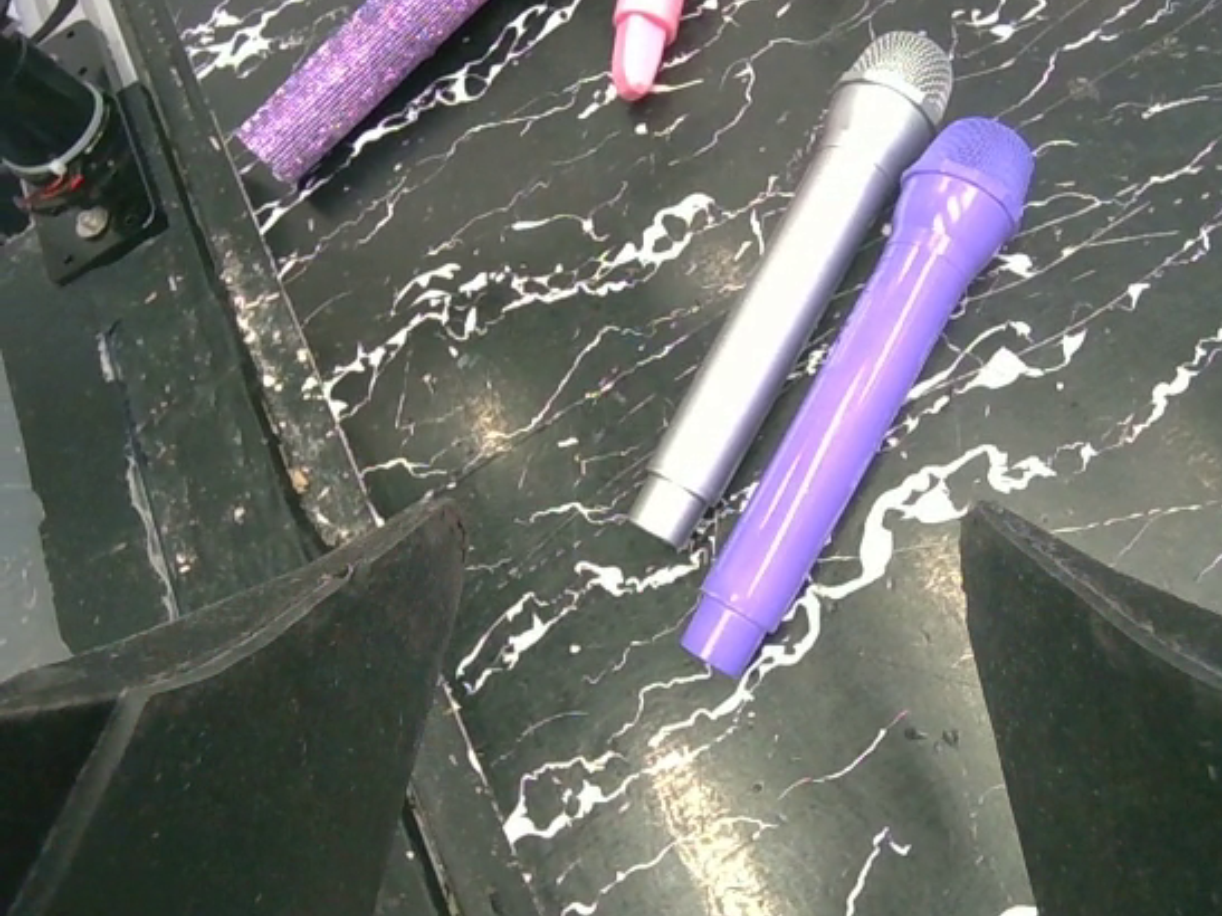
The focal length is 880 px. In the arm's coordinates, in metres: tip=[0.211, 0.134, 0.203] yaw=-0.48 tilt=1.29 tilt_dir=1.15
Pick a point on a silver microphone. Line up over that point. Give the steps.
Silver microphone: pixel (796, 298)
Going straight down, the gripper lands at: (818, 670)
Offset right in the image ~ 0.001 m
Offset up in the image ~ 0.136 m
Image right, in the arm's axes = (cos(yaw), sin(yaw)) = (cos(-0.48), sin(-0.48)) = (0.887, -0.462)
Image up, in the arm's axes = (-sin(yaw), cos(yaw)) = (0.462, 0.887)
Move = offset right * image right + offset up * image up = 0.001 * (0.887, -0.462) + 0.136 * (0.462, 0.887) = (0.064, 0.120) m
New position = tip + move = (0.211, 0.134) + (0.064, 0.120) = (0.275, 0.254) m
Length of the move = sqrt(0.064**2 + 0.120**2) = 0.136 m
Lined up to begin with (within 0.02 m)? 0.136 >= 0.02, so no
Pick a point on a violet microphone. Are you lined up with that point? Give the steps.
Violet microphone: pixel (872, 387)
Going straight down, the gripper lands at: (818, 670)
Offset right in the image ~ 0.028 m
Offset up in the image ~ 0.095 m
Image right, in the arm's axes = (cos(yaw), sin(yaw)) = (cos(-0.48), sin(-0.48)) = (0.887, -0.462)
Image up, in the arm's axes = (-sin(yaw), cos(yaw)) = (0.462, 0.887)
Move = offset right * image right + offset up * image up = 0.028 * (0.887, -0.462) + 0.095 * (0.462, 0.887) = (0.069, 0.071) m
New position = tip + move = (0.211, 0.134) + (0.069, 0.071) = (0.280, 0.205) m
Length of the move = sqrt(0.069**2 + 0.071**2) = 0.099 m
Lined up (within 0.02 m)? 0.099 >= 0.02, so no
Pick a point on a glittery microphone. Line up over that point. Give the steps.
Glittery microphone: pixel (392, 52)
Going straight down, the gripper lands at: (818, 670)
Offset right in the image ~ -0.203 m
Offset up in the image ~ 0.312 m
Image right, in the arm's axes = (cos(yaw), sin(yaw)) = (cos(-0.48), sin(-0.48)) = (0.887, -0.462)
Image up, in the arm's axes = (-sin(yaw), cos(yaw)) = (0.462, 0.887)
Move = offset right * image right + offset up * image up = -0.203 * (0.887, -0.462) + 0.312 * (0.462, 0.887) = (-0.036, 0.371) m
New position = tip + move = (0.211, 0.134) + (-0.036, 0.371) = (0.175, 0.505) m
Length of the move = sqrt((-0.036)**2 + 0.371**2) = 0.373 m
Lined up to begin with (within 0.02 m)? 0.373 >= 0.02, so no
